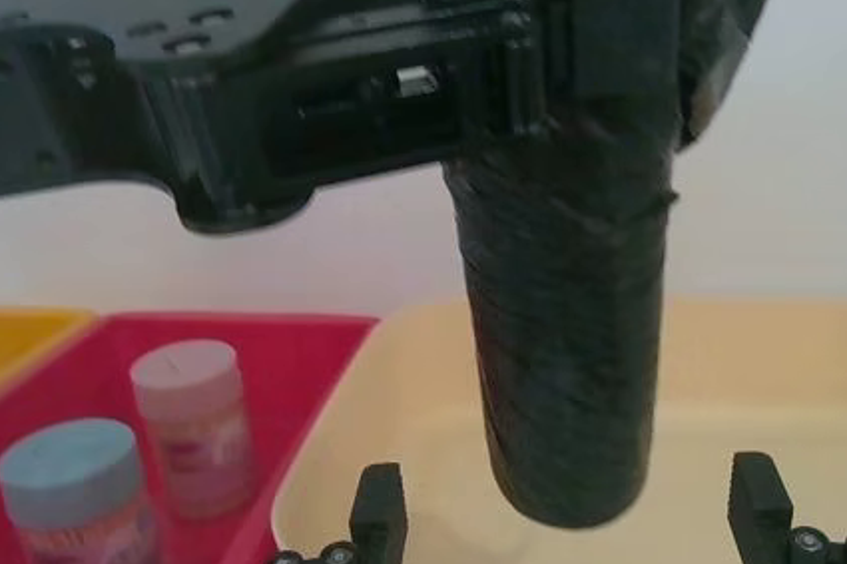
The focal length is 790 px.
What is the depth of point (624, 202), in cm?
15.0
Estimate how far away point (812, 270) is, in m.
0.520
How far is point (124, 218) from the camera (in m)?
0.526
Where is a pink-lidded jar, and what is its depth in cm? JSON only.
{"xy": [186, 383], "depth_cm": 37.1}
